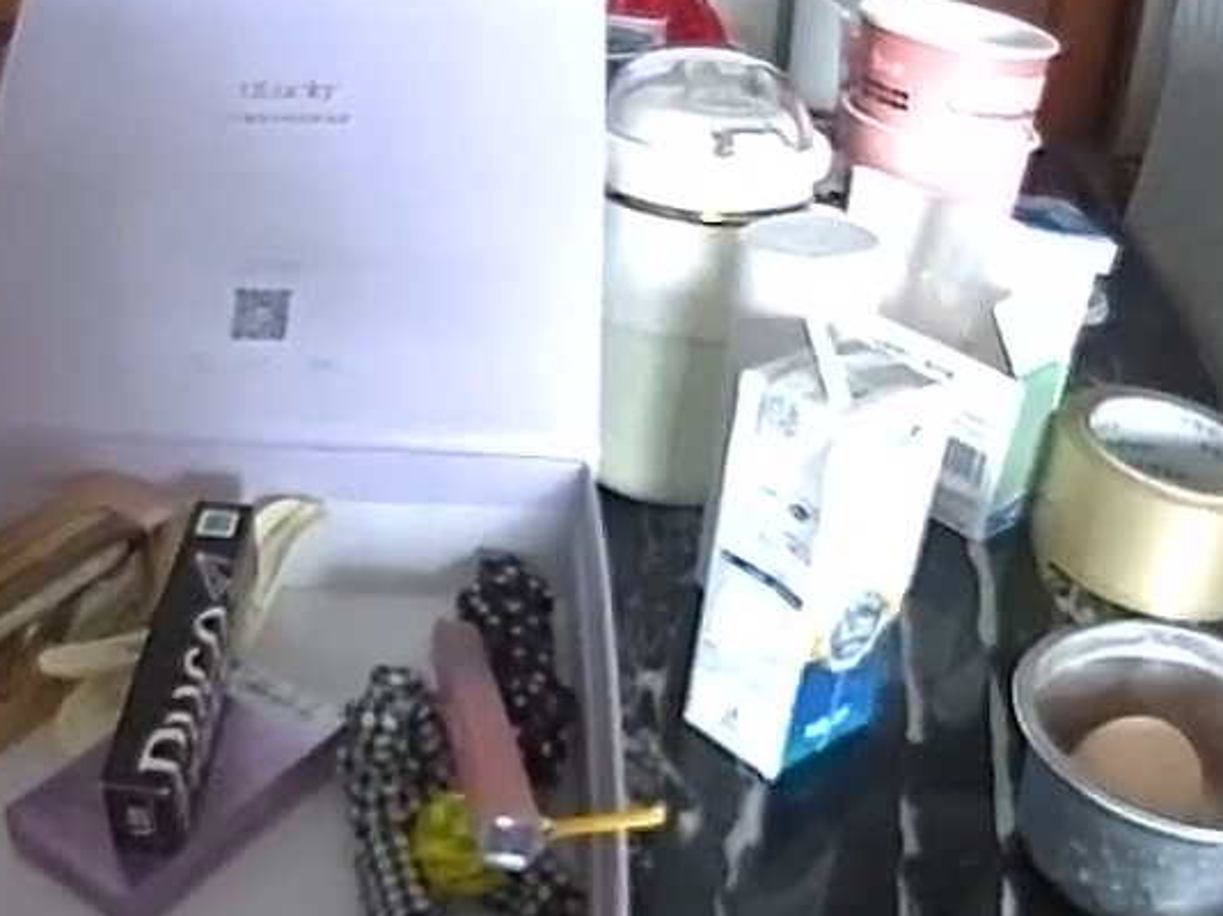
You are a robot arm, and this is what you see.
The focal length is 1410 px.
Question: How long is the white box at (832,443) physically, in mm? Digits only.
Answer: 132

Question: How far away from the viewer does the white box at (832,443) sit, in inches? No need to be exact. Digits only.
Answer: 14

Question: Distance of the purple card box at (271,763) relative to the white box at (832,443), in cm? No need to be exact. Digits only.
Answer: 17

